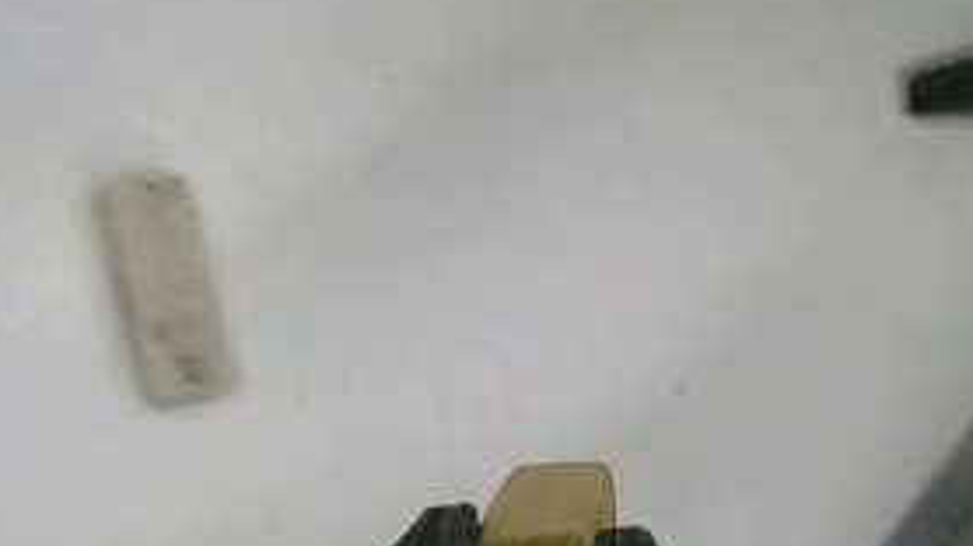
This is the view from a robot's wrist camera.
Input: wondering how long the small beige eraser near <148, 211> is
Use a full sentence.
Output: Based on the photo, the length of the small beige eraser near <148, 211> is estimated at 5.7cm.
Input: Find the true width of the small beige eraser near <148, 211>. Use a full sentence.
Output: The real-world width of the small beige eraser near <148, 211> is close to 2.3cm.
Input: How far does the small beige eraser near <148, 211> lie from the point of view of this shot? Use a full sentence.
Output: Along the camera's viewing axis, the small beige eraser near <148, 211> is 32.3cm out.
